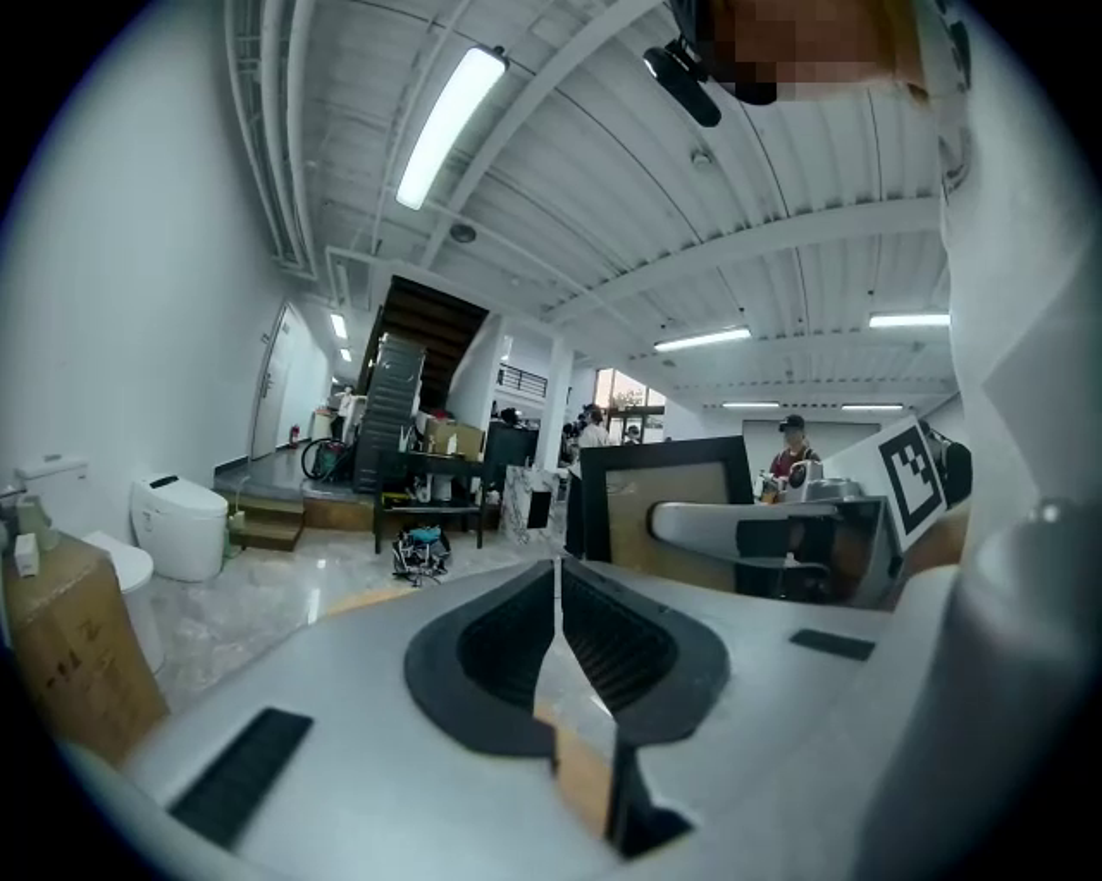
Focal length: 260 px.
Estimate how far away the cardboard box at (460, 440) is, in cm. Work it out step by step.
Physical span ~ 59.1 cm
Endpoints: (425, 434), (481, 445)
Span in pixels = sqrt((481 - 425)**2 + (445 - 434)**2) = 57 px
Distance = focal length * physical span / span in pixels = 260 * 59.1 / 57 = 269.6 cm
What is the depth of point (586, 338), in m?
3.755
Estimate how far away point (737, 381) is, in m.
4.397
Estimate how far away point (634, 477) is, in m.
0.151
